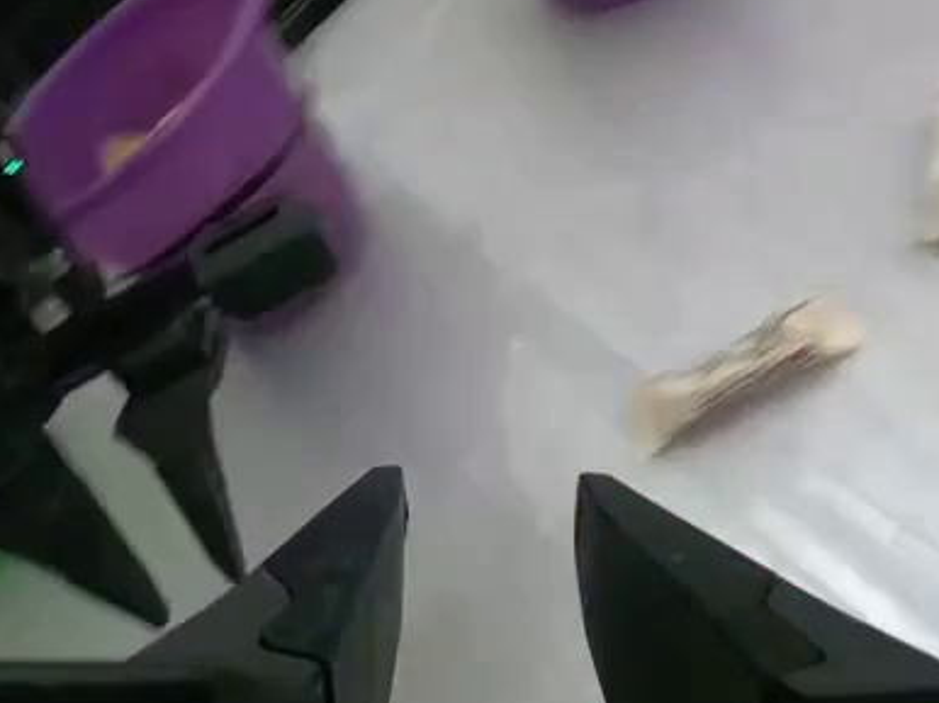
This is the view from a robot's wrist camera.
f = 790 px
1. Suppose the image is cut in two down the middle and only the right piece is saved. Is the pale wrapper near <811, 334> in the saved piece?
yes
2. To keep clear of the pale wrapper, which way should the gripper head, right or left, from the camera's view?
left
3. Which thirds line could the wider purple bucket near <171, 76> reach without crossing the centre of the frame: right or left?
left
